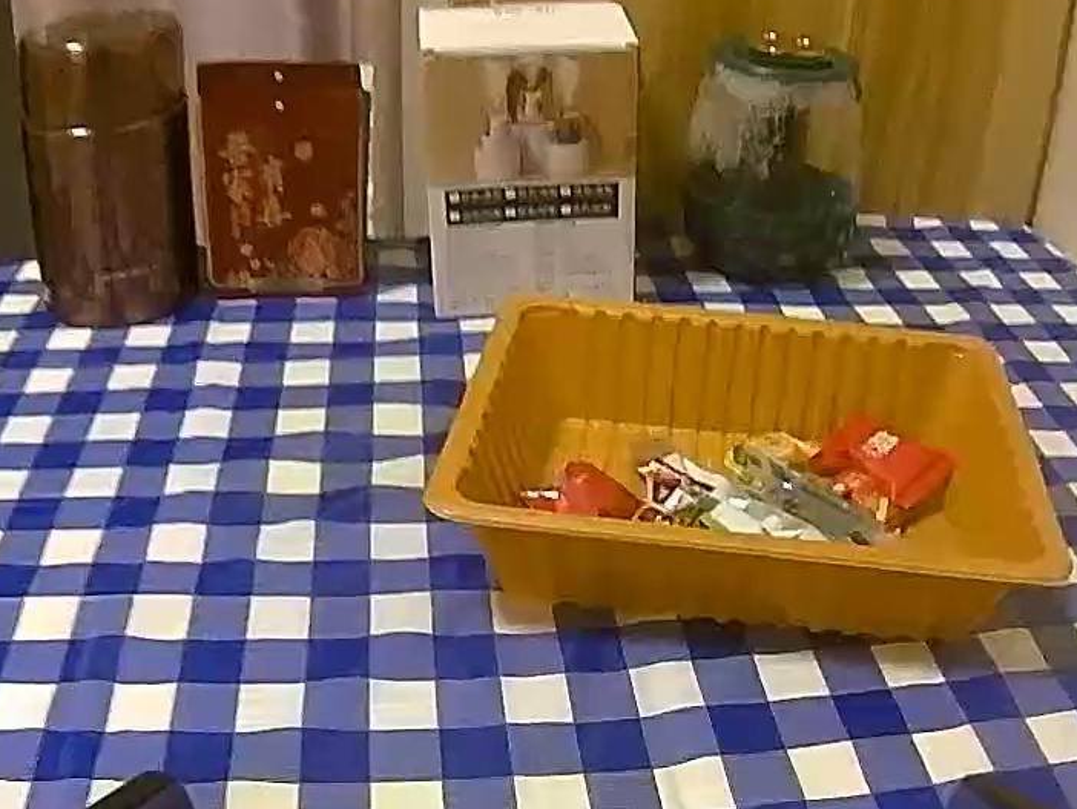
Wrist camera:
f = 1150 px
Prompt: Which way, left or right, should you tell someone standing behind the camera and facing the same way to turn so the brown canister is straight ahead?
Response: left

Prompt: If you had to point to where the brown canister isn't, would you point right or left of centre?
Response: right

